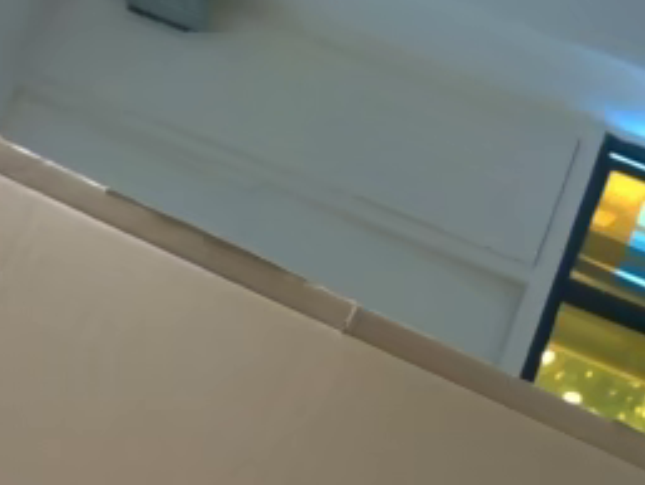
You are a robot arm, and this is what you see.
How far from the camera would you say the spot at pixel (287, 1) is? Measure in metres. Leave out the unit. 2.978
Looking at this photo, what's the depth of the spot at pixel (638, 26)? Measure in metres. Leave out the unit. 2.475
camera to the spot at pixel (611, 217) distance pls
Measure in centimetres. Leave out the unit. 278.0
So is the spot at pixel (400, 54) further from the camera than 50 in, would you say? Yep
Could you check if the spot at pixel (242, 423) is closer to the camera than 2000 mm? Yep
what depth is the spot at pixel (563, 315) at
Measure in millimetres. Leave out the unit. 2698
